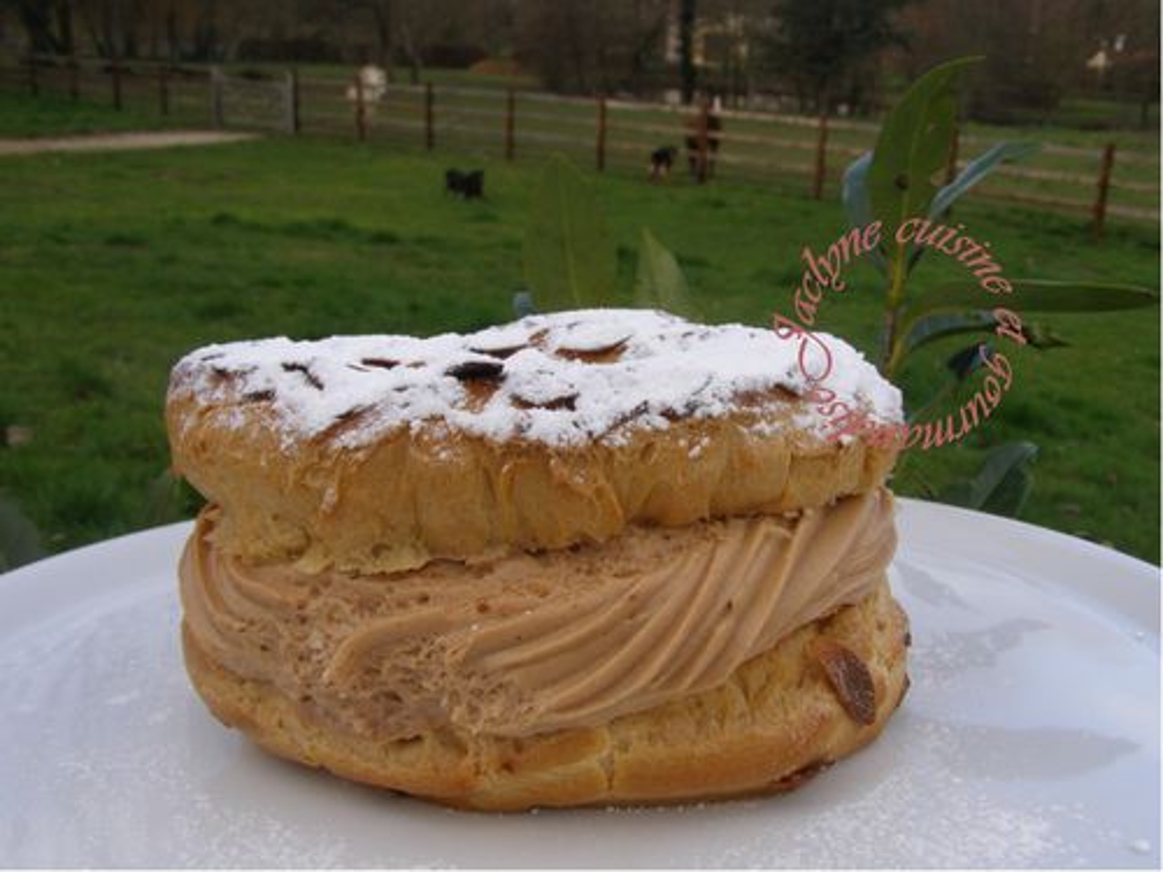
Determine the length of the paris-brest pastry. Report lengths in mm. Roughly is fine. Write numbers in words. Eighty-six millimetres
What distance separates the golden baked crust located at <617, 752> from the paris-brest pastry located at <538, 561>, in mm? Roughly is fine. Write numbers in words. Twenty-five millimetres
Can you estimate how far the piped cream swirl located at <531, 624> is from the pastry top half located at <510, 436>, in mm? Roughly is fine. Write numbers in words. Twenty-three millimetres
Tell me how long the piped cream swirl is, end to end. Report lengths in mm. Roughly is fine. Write numbers in words. Eighty-three millimetres
